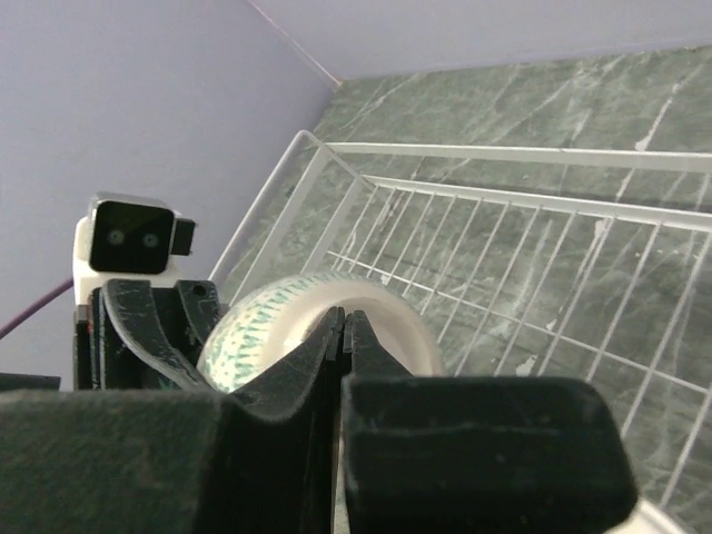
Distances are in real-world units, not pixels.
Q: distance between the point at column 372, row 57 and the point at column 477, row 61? 18cm
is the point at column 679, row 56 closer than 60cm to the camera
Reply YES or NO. YES
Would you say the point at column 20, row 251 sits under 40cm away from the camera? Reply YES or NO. NO
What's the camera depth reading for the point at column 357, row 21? 55cm
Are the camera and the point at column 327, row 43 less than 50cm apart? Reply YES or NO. NO
